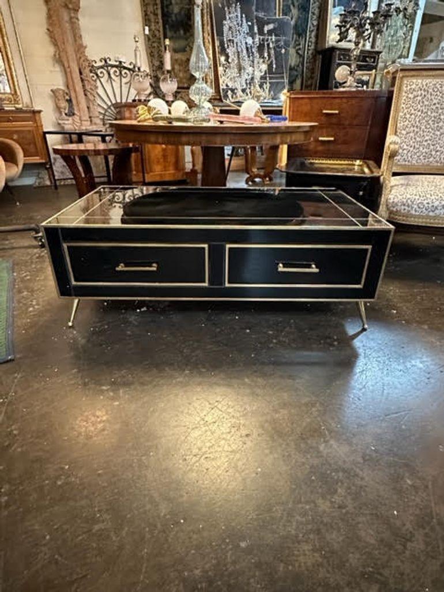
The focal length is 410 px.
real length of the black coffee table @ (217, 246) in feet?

About 3.8ft, I think.

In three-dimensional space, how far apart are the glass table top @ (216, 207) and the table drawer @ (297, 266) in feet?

Somewhere around 1.3ft.

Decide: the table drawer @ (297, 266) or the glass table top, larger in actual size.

I'd go with the glass table top.

